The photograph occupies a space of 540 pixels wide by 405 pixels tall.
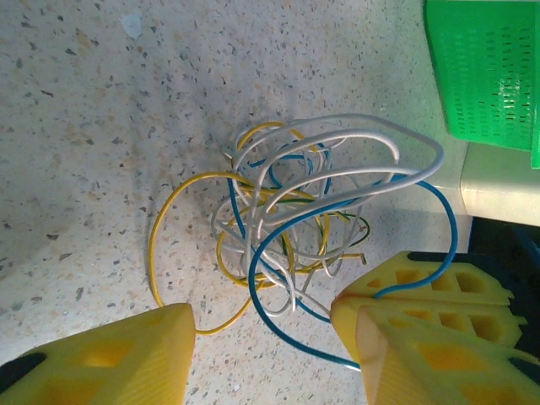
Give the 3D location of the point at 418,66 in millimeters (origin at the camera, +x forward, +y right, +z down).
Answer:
(316, 145, -132)

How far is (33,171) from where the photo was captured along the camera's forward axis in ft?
0.318

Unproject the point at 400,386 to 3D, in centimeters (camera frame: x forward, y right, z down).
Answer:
(6.3, 2.5, 3.6)

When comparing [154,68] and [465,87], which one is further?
[465,87]

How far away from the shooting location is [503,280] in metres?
0.131

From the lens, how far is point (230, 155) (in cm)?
15.2

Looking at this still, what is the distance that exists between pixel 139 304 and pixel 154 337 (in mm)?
64

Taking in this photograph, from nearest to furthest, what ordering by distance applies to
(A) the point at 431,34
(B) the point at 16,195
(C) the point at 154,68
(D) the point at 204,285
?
(B) the point at 16,195
(C) the point at 154,68
(D) the point at 204,285
(A) the point at 431,34

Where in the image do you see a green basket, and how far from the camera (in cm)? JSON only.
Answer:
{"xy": [489, 68], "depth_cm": 29.7}

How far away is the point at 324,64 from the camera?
0.658ft

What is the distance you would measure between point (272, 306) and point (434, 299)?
9.2 cm

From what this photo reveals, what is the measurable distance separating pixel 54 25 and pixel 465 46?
0.327 m

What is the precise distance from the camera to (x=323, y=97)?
0.669 ft

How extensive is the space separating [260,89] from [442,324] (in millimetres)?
130

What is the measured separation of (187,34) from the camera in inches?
5.10

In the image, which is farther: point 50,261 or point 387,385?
point 50,261

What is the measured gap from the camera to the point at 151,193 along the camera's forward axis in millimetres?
126

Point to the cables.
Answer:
(295, 219)

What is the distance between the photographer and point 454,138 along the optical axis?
438 millimetres
